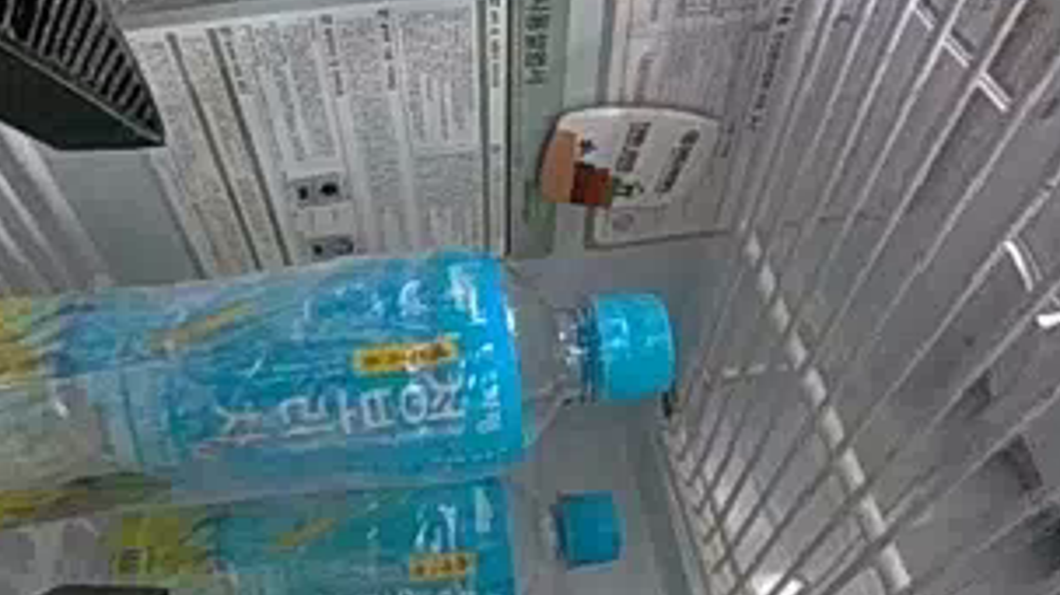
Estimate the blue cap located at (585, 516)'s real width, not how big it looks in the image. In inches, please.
1 inch
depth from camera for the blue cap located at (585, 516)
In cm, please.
30 centimeters
